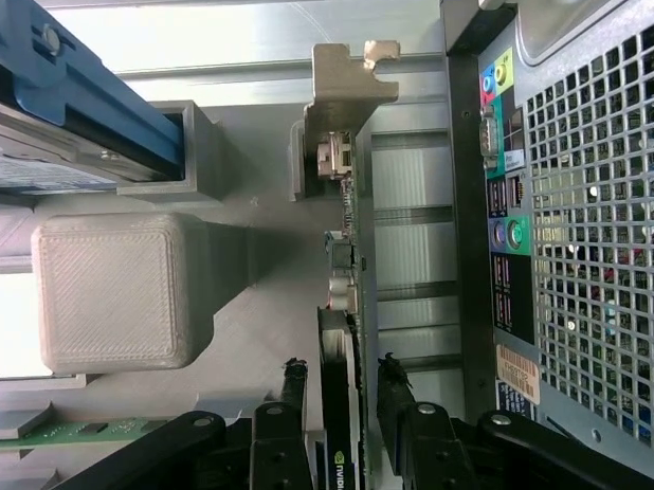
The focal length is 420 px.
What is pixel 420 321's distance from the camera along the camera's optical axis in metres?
0.222

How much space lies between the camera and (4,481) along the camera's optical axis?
0.678 feet

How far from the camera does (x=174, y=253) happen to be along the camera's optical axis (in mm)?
72

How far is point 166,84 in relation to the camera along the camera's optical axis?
0.705ft

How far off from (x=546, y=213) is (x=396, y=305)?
92 millimetres

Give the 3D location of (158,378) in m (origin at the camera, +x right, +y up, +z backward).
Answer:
(-0.087, -0.069, -0.211)

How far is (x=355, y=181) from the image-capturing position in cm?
13.3

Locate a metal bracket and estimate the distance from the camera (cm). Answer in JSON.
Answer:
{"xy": [348, 84], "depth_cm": 9.2}

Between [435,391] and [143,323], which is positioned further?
[435,391]

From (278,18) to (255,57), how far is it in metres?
0.023

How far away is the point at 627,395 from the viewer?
0.119 meters

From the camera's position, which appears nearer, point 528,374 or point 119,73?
point 528,374

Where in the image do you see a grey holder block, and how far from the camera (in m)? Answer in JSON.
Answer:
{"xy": [114, 290], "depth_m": 0.071}

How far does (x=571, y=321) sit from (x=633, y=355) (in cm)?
2.8

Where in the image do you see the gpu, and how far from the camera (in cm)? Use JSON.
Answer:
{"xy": [341, 416], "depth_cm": 13.9}

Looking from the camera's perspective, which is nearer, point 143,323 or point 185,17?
point 143,323

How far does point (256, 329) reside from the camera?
0.214 metres

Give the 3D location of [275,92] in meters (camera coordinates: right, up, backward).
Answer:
(-0.027, 0.079, -0.216)

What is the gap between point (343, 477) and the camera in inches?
5.53

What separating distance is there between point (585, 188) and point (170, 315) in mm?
129
